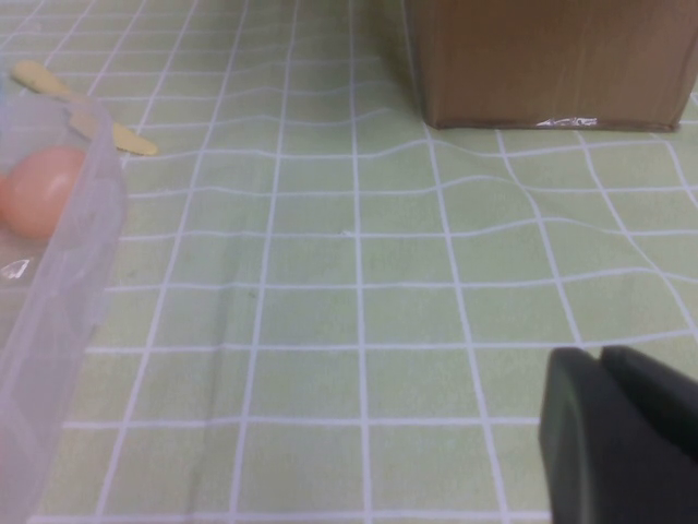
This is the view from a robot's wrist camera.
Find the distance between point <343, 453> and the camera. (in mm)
250mm.
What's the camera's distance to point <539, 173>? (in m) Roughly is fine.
0.38m.
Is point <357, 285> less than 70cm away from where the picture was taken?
Yes.
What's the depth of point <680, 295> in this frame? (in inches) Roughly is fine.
12in.
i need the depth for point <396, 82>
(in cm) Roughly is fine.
47cm.
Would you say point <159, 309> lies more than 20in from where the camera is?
No.
